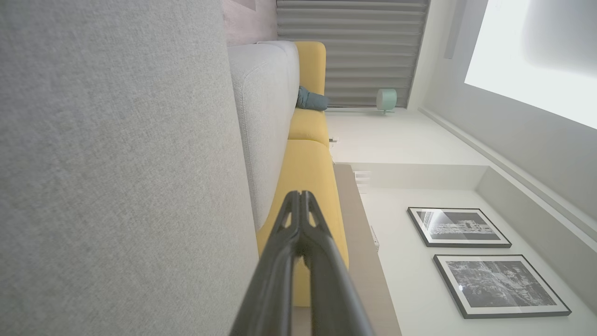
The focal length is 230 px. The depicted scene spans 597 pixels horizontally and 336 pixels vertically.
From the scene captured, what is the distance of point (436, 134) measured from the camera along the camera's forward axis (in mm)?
2708

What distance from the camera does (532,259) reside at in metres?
1.45

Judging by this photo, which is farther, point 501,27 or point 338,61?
point 338,61

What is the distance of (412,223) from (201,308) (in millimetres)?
1842

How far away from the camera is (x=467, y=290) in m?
1.26

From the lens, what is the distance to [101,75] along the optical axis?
0.439 feet

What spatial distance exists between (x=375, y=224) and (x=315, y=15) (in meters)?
2.90

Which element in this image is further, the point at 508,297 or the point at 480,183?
the point at 480,183

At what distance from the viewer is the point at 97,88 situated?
0.430 ft

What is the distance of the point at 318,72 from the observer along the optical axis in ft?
8.52

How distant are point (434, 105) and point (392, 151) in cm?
167.6

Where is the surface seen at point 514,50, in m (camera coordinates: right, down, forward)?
(2.070, -1.218, 2.063)

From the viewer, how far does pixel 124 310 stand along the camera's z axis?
155 mm

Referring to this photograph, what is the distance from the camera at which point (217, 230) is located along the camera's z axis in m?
0.30

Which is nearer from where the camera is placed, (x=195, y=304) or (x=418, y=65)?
(x=195, y=304)

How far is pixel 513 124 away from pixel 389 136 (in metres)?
1.11

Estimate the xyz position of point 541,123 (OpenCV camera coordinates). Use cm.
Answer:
(199.1, -44.0, 176.0)

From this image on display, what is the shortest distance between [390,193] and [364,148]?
53.2cm

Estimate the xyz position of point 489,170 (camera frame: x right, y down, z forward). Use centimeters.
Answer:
(173.4, -6.5, 200.6)

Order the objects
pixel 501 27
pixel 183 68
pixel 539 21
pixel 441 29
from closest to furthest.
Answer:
pixel 183 68 → pixel 539 21 → pixel 501 27 → pixel 441 29

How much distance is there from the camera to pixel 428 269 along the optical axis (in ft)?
4.64

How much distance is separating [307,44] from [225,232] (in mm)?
2721

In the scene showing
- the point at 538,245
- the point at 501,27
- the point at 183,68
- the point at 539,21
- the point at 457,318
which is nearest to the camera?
the point at 183,68
